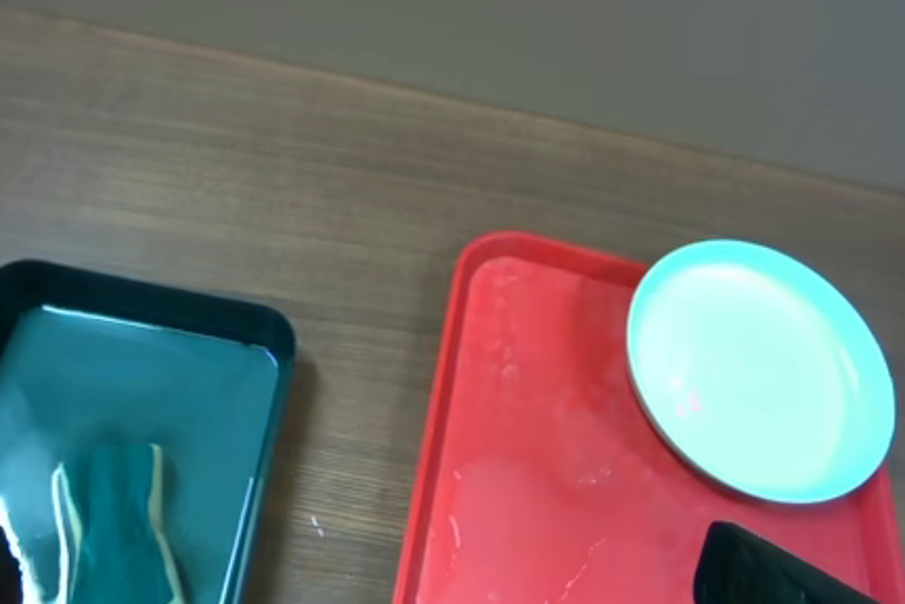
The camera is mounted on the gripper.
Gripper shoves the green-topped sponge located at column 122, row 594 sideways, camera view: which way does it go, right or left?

left

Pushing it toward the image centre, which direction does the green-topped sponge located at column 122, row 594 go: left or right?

right

